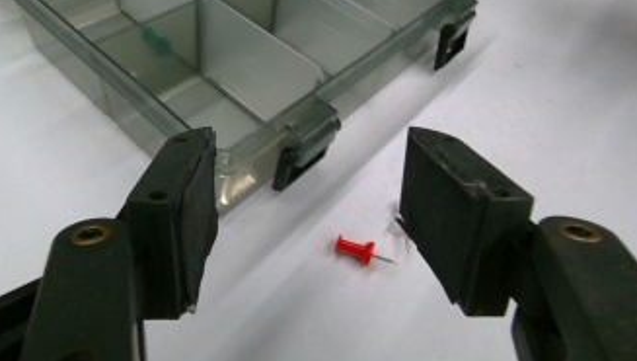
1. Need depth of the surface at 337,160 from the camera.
roughly 0.180 meters
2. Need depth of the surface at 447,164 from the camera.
roughly 0.086 meters
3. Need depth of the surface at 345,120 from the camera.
roughly 0.196 meters
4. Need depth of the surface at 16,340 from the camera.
roughly 0.060 meters
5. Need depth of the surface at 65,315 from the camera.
roughly 0.054 meters
